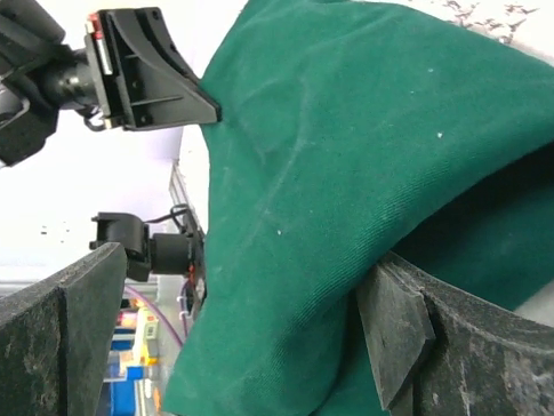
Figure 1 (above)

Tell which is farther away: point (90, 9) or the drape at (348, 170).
That's point (90, 9).
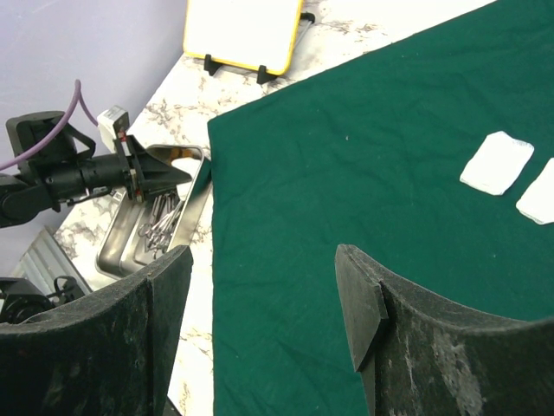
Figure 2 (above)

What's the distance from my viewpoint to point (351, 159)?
0.465 m.
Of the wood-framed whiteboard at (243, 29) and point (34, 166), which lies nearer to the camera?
Pretty sure it's point (34, 166).
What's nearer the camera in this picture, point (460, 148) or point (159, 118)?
Pretty sure it's point (460, 148).
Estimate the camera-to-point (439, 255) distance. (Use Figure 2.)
Somewhere near 0.372 m.
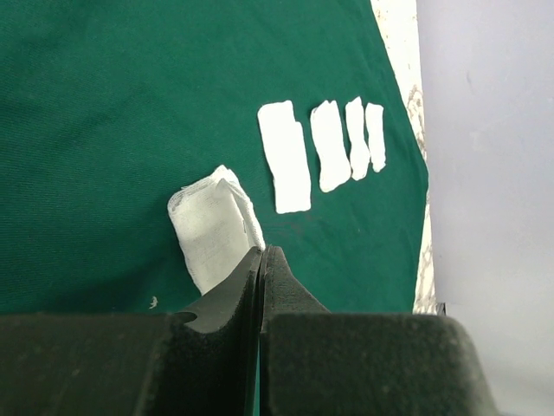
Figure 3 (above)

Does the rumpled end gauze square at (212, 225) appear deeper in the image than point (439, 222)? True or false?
false
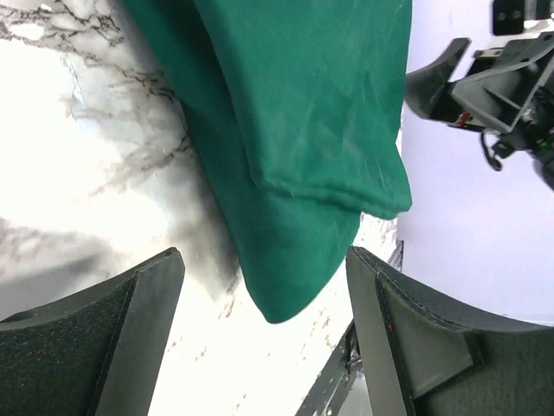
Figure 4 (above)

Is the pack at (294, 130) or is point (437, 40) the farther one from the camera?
Point (437, 40) is further away.
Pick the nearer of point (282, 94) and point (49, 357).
Point (49, 357).
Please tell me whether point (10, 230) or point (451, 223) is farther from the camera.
Point (451, 223).
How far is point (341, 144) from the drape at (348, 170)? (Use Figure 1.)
It's about 0.014 m.
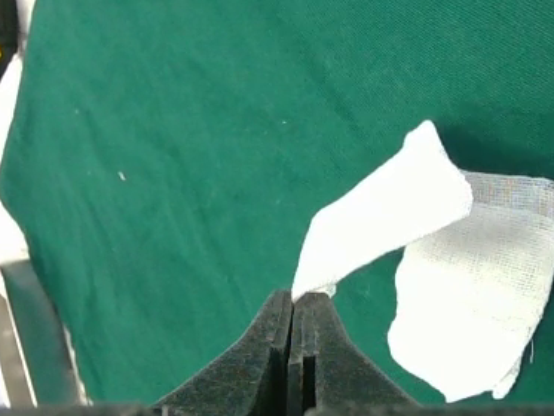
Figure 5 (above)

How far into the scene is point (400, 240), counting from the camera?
It's about 0.152 m away.
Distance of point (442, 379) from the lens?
Estimated at 0.181 m.
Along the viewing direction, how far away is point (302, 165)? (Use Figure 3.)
Roughly 0.248 m from the viewpoint.
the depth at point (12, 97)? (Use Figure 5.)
I'd estimate 0.541 m.
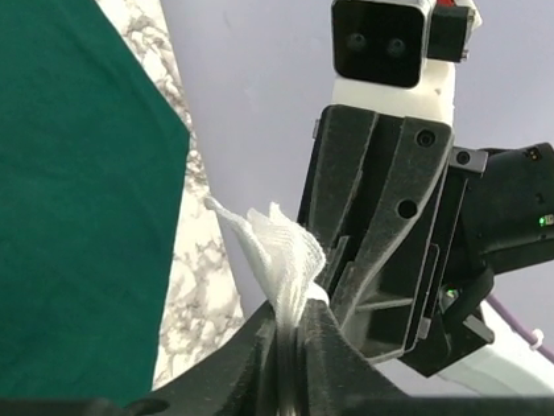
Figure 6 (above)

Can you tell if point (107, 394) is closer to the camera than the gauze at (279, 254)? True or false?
false
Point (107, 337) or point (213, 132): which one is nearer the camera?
The closer one is point (107, 337).
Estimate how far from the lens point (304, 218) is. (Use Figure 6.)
Roughly 0.210 m.
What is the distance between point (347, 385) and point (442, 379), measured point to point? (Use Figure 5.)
0.112 m or so.
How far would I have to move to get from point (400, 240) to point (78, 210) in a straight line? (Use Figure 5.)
Roughly 0.344 m in a straight line.
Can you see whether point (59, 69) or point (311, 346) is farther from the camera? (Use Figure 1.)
I'd go with point (59, 69).
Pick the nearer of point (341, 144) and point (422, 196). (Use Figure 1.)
It's point (422, 196).
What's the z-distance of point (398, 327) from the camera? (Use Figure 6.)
About 0.213 m from the camera.
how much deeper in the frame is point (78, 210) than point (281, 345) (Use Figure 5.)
That's about 0.344 m.
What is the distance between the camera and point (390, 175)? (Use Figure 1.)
About 0.136 m from the camera.
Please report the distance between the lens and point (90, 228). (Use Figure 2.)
The camera is 0.682 m from point (90, 228).
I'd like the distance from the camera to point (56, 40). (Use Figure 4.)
Depth: 0.123 m.
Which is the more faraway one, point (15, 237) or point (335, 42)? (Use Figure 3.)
Point (335, 42) is further.
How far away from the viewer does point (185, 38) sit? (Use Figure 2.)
I'd estimate 0.701 m.
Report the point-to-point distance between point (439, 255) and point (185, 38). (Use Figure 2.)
Best guess: 0.639 m.
